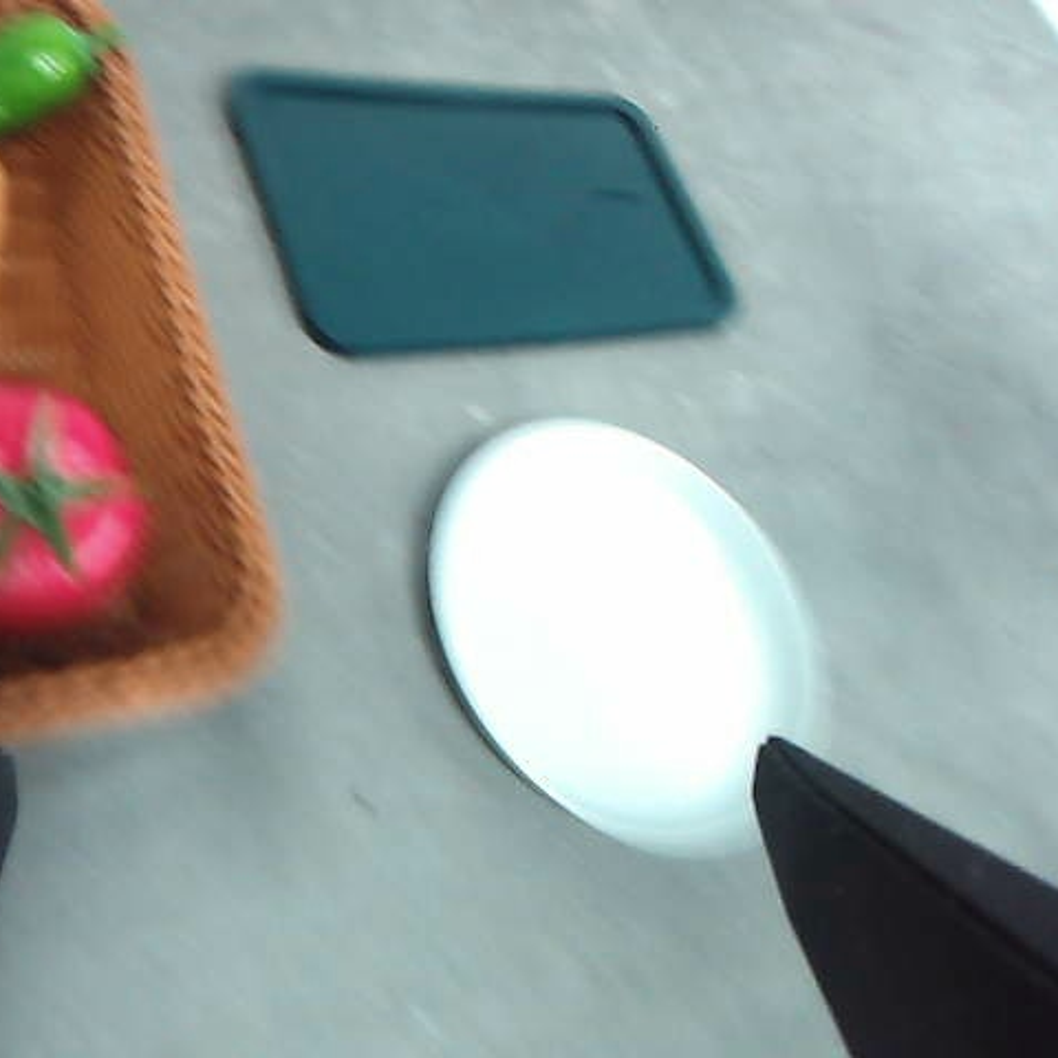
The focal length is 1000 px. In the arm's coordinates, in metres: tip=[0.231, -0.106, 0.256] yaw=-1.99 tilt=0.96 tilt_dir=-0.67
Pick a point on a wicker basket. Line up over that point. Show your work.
Wicker basket: at (197, 419)
Going straight down, the gripper lands at: (143, 1011)
Gap right in the image ≈ -0.013 m (as if seen from straight overhead; perspective puts the point's pixel right of the landing spot)
Gap up in the image ≈ 0.172 m
Image right, in the arm's axes = (cos(yaw), sin(yaw)) = (cos(-1.99), sin(-1.99)) = (-0.407, -0.913)
Image up, in the arm's axes = (-sin(yaw), cos(yaw)) = (0.913, -0.407)
Move = gap right × image right + gap up × image up = -0.013 × (-0.407, -0.913) + 0.172 × (0.913, -0.407) = (0.162, -0.058) m
Goal = tip + move = (0.231, -0.106) + (0.162, -0.058) = (0.393, -0.164) m
Length of the move = √(0.162² + (-0.058)²) = 0.172 m
Lined up already (within 0.02 m)? 0.172 ≥ 0.02, so no
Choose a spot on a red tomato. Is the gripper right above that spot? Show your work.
Red tomato: at (1, 503)
Going straight down, the gripper lands at: (143, 1011)
Gap right in the image ≈ -0.066 m
Gap up in the image ≈ 0.117 m
Image right, in the arm's axes = (cos(yaw), sin(yaw)) = (cos(-1.99), sin(-1.99)) = (-0.407, -0.913)
Image up, in the arm's axes = (-sin(yaw), cos(yaw)) = (0.913, -0.407)
Move = gap right × image right + gap up × image up = -0.066 × (-0.407, -0.913) + 0.117 × (0.913, -0.407) = (0.134, 0.013) m
Goal = tip + move = (0.231, -0.106) + (0.134, 0.013) = (0.365, -0.093) m
Length of the move = √(0.134² + 0.013²) = 0.135 m
Lined up (within 0.02 m)? 0.135 ≥ 0.02, so no
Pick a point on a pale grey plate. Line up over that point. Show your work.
Pale grey plate: at (620, 627)
Going straight down, the gripper lands at: (143, 1011)
Gap right in the image ≈ 0.187 m
Gap up in the image ≈ 0.159 m
Image right, in the arm's axes = (cos(yaw), sin(yaw)) = (cos(-1.99), sin(-1.99)) = (-0.407, -0.913)
Image up, in the arm's axes = (-sin(yaw), cos(yaw)) = (0.913, -0.407)
Move = gap right × image right + gap up × image up = 0.187 × (-0.407, -0.913) + 0.159 × (0.913, -0.407) = (0.069, -0.235) m
Goal = tip + move = (0.231, -0.106) + (0.069, -0.235) = (0.300, -0.341) m
Length of the move = √(0.069² + (-0.235)²) = 0.245 m
Lined up already (within 0.02 m)? 0.245 ≥ 0.02, so no
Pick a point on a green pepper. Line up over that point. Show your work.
Green pepper: at (1, 71)
Going straight down, the gripper lands at: (143, 1011)
Gap right in the image ≈ -0.101 m
Gap up in the image ≈ 0.303 m
Image right, in the arm's axes = (cos(yaw), sin(yaw)) = (cos(-1.99), sin(-1.99)) = (-0.407, -0.913)
Image up, in the arm's axes = (-sin(yaw), cos(yaw)) = (0.913, -0.407)
Move = gap right × image right + gap up × image up = -0.101 × (-0.407, -0.913) + 0.303 × (0.913, -0.407) = (0.318, -0.031) m
Goal = tip + move = (0.231, -0.106) + (0.318, -0.031) = (0.549, -0.137) m
Length of the move = √(0.318² + (-0.031)²) = 0.320 m
Lined up already (within 0.02 m)? 0.320 ≥ 0.02, so no
